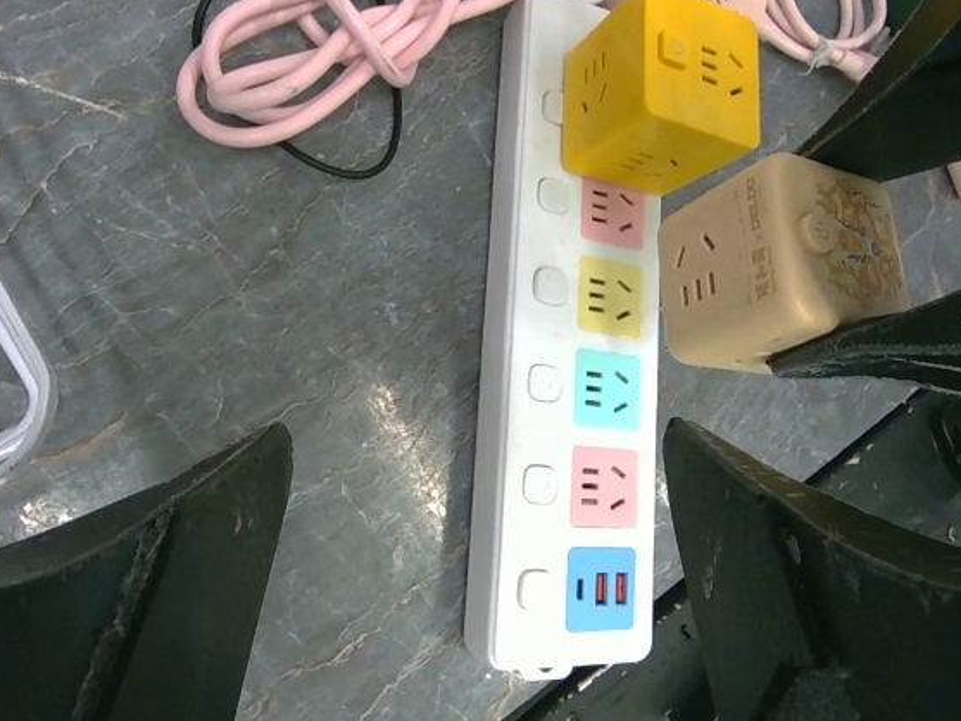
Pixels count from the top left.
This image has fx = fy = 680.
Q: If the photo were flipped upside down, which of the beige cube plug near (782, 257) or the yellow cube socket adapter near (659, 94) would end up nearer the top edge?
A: The beige cube plug.
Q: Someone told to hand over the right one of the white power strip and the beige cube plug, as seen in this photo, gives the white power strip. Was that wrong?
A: Yes.
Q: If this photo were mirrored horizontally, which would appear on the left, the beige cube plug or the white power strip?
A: The beige cube plug.
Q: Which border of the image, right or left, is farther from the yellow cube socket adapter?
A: Left.
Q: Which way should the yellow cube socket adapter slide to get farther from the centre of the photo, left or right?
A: Right.
